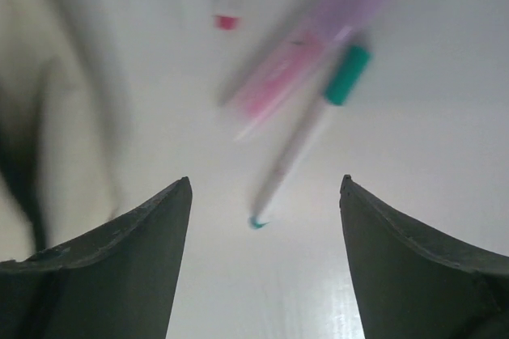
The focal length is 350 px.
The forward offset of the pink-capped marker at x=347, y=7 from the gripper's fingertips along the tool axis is 86 millimeters.
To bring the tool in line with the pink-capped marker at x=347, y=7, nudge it right.
